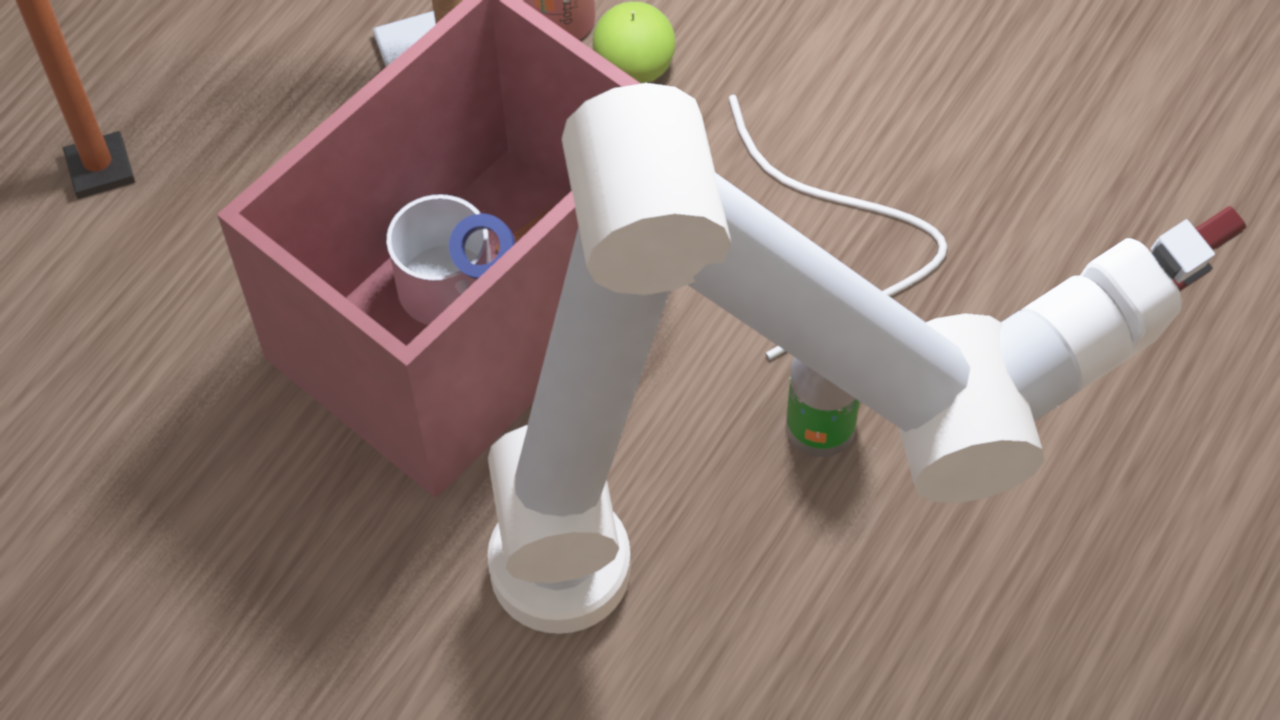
Please report the distance between the lens and the mug seen at (429, 255).
6.1 ft
Please report the distance between the lens and the point at (616, 77).
5.5 ft
Please report the distance between the lens and the point at (118, 673).
5.5 ft
Please report the distance between the lens and the point at (679, 299).
6.1 ft
Please report the distance between the lens and the point at (372, 563).
5.7 ft
Please report the distance between the lens and the point at (211, 24).
6.6 ft
